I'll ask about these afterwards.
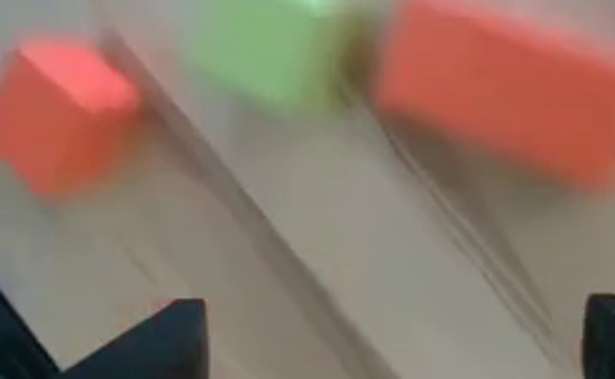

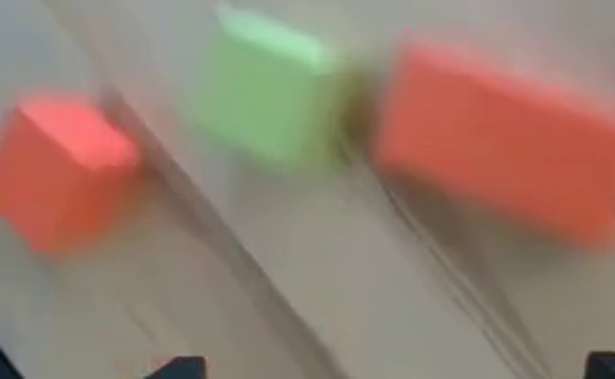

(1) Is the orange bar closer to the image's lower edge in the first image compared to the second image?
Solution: No
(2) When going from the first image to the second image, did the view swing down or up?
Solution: Up
